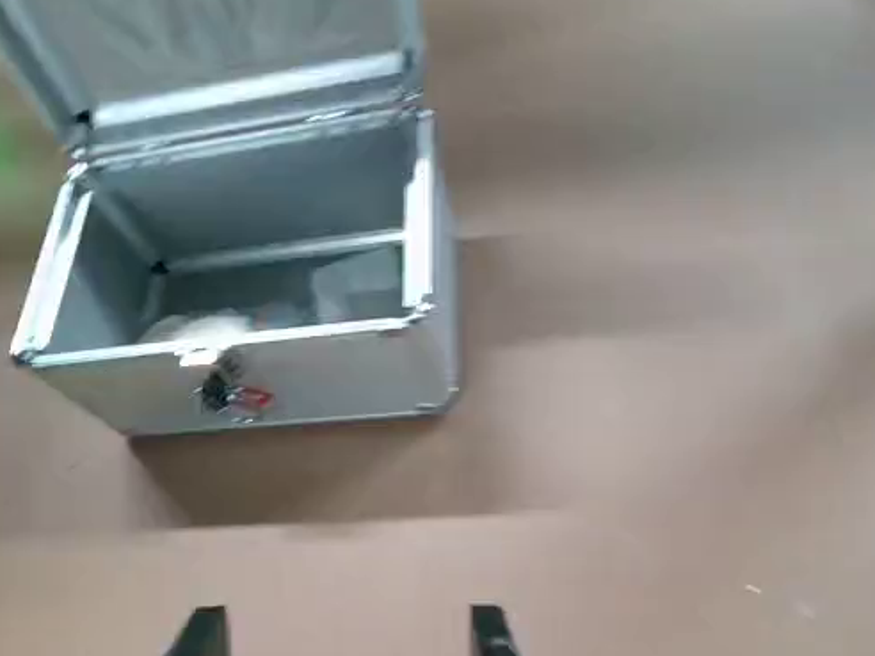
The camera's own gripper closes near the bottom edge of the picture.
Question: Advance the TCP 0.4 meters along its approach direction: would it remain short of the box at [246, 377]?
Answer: no

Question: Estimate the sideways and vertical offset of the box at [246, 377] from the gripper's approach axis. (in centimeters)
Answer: left by 7.6 centimeters and up by 3.2 centimeters

